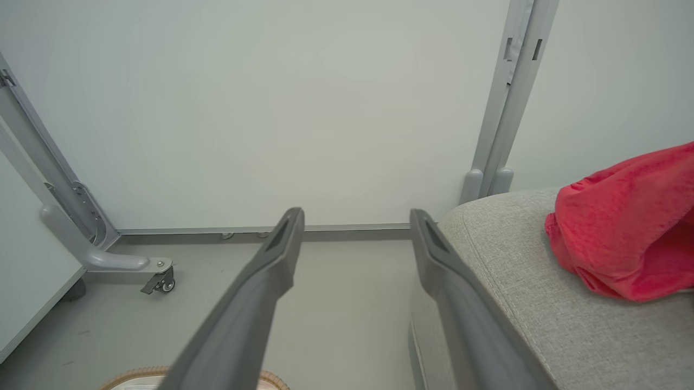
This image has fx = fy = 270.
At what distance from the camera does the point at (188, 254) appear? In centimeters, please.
Close to 75.6 centimeters.
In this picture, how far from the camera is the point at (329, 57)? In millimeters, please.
About 485 millimeters.
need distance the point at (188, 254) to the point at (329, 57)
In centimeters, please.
~65.6 centimeters
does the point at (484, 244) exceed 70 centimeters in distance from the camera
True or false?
false
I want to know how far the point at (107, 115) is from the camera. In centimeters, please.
It's 54.6 centimeters away.
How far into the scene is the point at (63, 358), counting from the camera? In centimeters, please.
51.7 centimeters from the camera.
